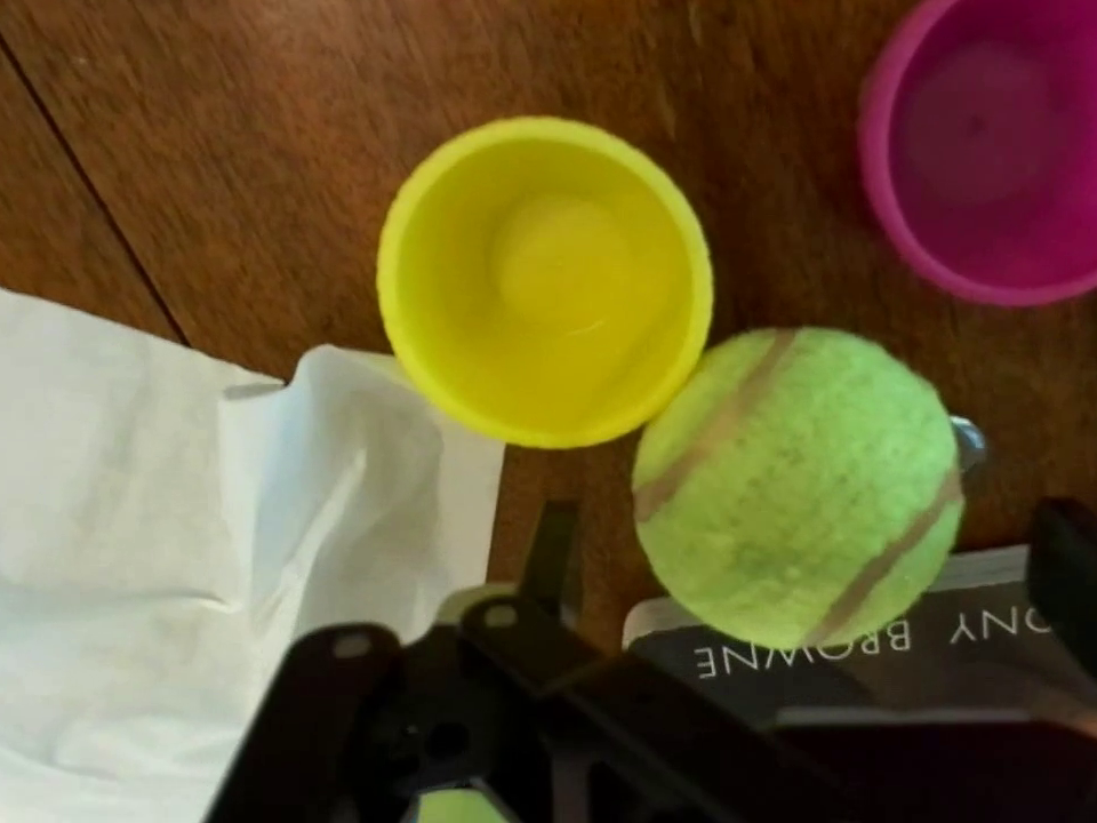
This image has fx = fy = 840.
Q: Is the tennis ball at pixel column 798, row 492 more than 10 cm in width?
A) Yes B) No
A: B
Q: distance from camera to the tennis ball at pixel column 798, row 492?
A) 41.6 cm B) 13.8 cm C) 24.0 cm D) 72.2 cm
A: B
